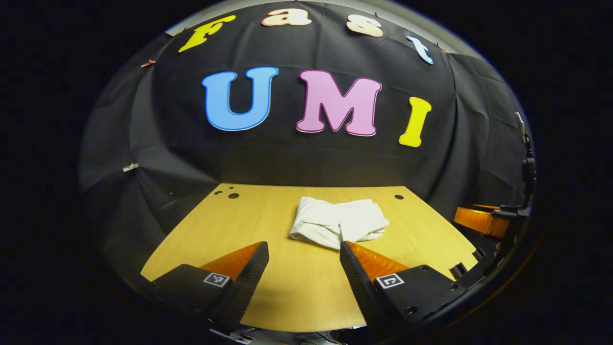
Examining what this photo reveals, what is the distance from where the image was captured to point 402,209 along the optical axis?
582 mm

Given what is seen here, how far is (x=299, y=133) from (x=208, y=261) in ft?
2.001

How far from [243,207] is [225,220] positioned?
0.113 meters

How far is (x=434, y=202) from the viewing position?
72.0cm

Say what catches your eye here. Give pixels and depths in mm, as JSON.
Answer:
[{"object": "wooden table", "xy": [297, 288], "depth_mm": 272}]

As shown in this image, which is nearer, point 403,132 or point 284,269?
point 284,269

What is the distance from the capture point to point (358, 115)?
54.9 cm

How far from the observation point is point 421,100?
490 millimetres

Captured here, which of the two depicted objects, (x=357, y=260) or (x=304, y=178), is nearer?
(x=357, y=260)

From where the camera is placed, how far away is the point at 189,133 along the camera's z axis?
0.554 m

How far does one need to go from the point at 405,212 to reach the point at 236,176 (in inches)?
33.48

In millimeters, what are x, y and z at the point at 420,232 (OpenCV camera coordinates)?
(437, 246, 425)

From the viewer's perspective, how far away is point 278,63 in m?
0.431

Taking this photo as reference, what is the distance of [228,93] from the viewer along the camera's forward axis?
1.562 ft

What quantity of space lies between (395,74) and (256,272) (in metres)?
0.828

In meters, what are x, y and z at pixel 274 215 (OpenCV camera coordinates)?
(-0.121, 0.175, 0.553)

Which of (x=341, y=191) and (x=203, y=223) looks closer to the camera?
(x=203, y=223)

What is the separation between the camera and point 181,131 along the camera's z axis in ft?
1.762
